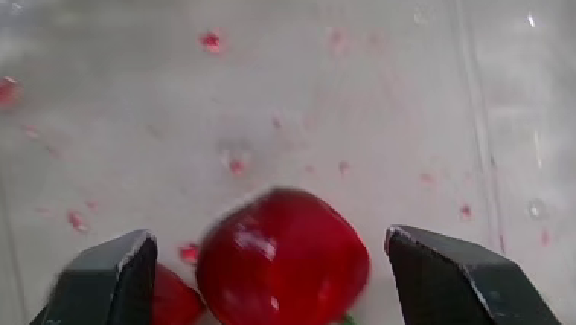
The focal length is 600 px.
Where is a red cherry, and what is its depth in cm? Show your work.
Location: (282, 270)
Edges: (214, 314), (349, 224)
Size in pixels = √((349 - 214)² + (314 - 224)²) = 162 px
Actual size ≈ 3.2 cm
Depth = focal length × actual size / size in pixels = 600 × 3.2 / 162 = 11.9 cm
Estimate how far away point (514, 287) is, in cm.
7.3
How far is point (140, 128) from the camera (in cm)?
12.1
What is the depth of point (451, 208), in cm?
12.0
